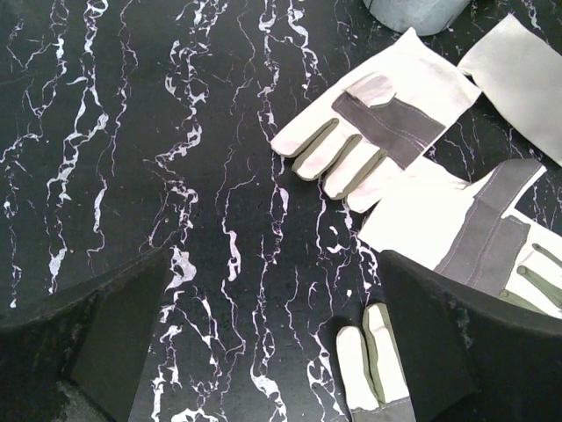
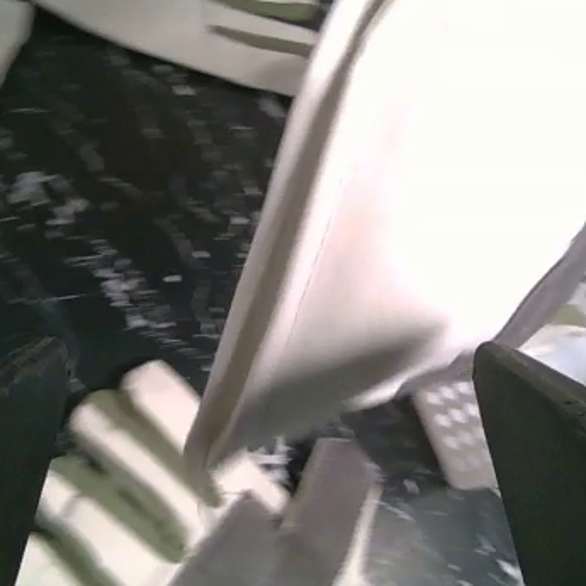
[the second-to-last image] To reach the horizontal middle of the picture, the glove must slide left.
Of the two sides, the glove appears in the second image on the left.
